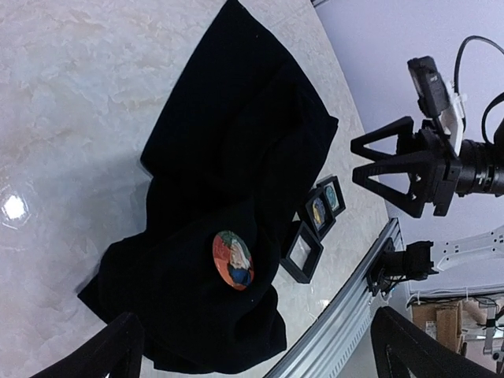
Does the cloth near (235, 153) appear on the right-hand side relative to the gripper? no
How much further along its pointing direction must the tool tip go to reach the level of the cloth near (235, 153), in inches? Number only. 10
